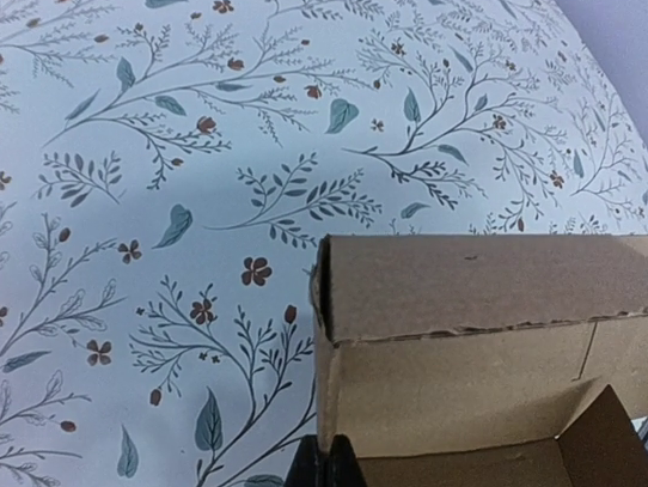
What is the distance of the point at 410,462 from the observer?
0.15m

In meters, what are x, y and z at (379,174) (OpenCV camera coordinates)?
(0.036, -0.045, 0.259)

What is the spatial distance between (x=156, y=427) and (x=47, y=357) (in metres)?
0.07

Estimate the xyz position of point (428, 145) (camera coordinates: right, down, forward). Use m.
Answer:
(0.075, -0.070, 0.281)

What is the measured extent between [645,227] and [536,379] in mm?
366

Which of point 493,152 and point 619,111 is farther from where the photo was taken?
point 619,111

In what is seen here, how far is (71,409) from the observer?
0.16 m

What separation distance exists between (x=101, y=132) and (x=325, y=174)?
5.45 inches

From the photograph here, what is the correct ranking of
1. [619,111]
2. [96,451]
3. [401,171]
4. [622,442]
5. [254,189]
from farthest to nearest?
[619,111], [401,171], [254,189], [96,451], [622,442]

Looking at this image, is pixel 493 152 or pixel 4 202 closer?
pixel 4 202

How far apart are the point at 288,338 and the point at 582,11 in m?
0.65

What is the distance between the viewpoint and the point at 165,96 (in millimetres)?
227

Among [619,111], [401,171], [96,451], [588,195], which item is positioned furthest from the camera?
[619,111]

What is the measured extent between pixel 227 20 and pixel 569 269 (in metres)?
0.27

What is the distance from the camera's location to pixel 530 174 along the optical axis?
1.023 feet

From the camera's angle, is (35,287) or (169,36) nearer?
(35,287)

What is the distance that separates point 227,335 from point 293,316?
3.7 cm

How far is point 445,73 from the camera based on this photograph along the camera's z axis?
1.029 ft

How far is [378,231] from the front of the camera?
24.6 centimetres

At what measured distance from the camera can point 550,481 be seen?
5.31 inches

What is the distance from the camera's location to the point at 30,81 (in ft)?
0.66

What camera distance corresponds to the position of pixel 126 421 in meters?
0.17

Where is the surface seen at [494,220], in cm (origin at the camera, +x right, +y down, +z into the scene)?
(12.5, -1.7, 28.1)
